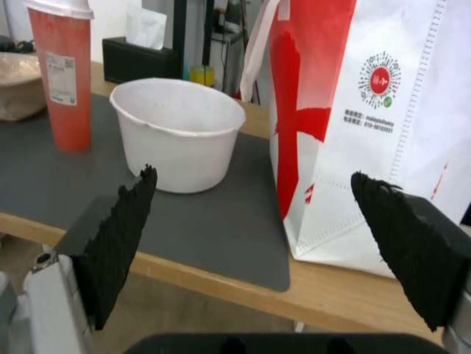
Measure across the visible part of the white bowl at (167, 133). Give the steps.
Real size: about 18.6 cm
Opposite edges: (117, 118), (232, 153)
Size in pixels = sqrt((232 - 117)^2 + (153 - 118)^2) = 120 px
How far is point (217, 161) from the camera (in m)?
0.39
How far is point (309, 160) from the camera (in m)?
0.30
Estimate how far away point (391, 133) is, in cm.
27.6
